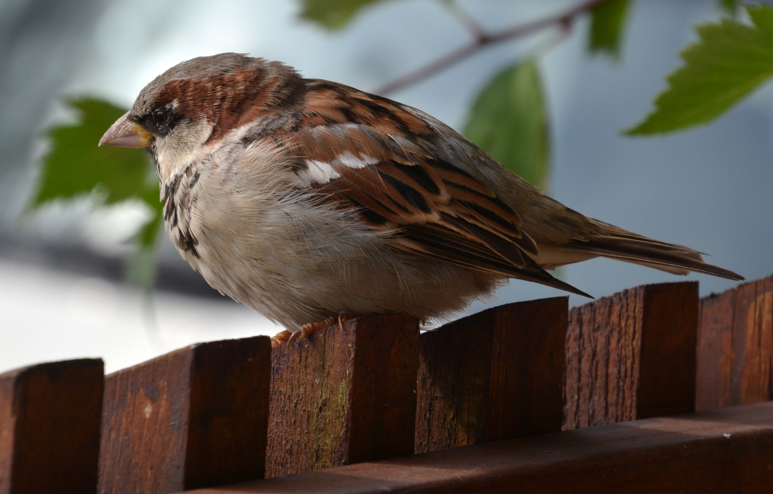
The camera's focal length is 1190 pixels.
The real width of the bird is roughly 59mm.
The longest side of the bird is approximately 153mm.
